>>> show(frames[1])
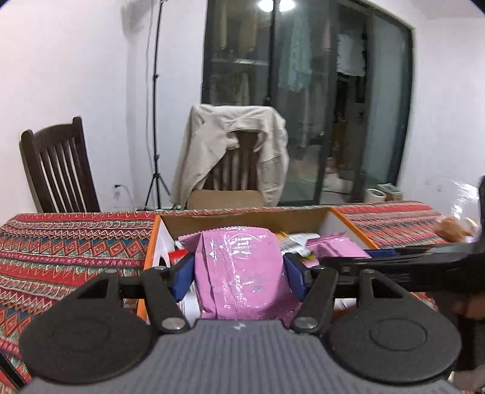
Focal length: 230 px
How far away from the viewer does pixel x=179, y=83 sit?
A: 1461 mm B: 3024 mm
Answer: A
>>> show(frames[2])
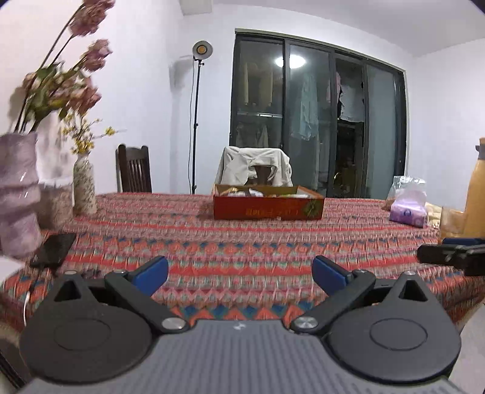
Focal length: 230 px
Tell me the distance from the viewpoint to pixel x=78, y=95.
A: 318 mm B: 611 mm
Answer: A
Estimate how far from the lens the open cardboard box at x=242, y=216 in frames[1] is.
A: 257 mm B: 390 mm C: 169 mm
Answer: B
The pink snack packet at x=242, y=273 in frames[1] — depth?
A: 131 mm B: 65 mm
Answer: A
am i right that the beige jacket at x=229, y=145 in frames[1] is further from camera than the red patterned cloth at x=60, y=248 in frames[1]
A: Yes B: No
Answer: A
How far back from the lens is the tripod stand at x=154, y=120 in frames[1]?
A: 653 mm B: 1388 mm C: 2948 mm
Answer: B
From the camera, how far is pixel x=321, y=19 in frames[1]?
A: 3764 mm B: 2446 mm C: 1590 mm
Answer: C
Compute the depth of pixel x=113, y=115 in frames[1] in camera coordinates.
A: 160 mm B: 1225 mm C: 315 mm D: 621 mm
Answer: B
